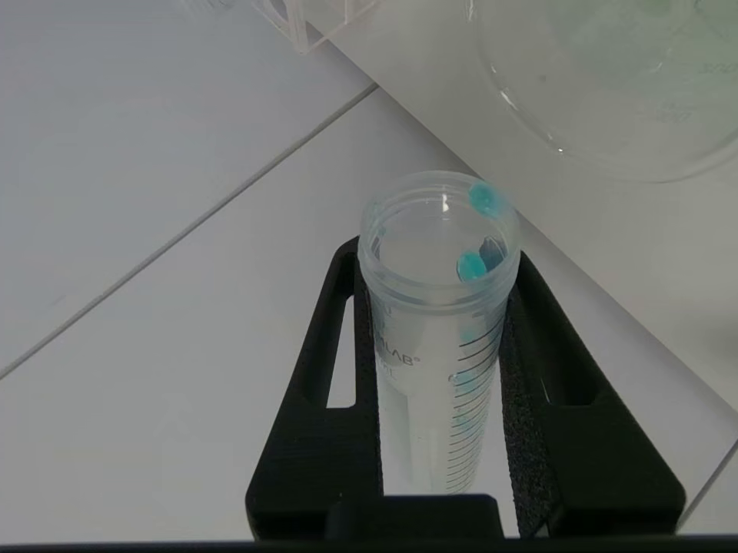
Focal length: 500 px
Question: For this image, determine the depth of the spot at (48,152).
A: 17.7 cm B: 38.6 cm
Answer: B

Question: Need depth of the spot at (121,390) from the camera.
A: 34.3 cm B: 16.8 cm C: 11.7 cm D: 24.0 cm
Answer: A

Question: Give me the depth of the spot at (76,315).
A: 16.2 cm B: 77.4 cm C: 35.4 cm
Answer: C

Question: Check whether the distance from the camera to the spot at (118,407) exceeds 17 cm.
A: No B: Yes
Answer: B

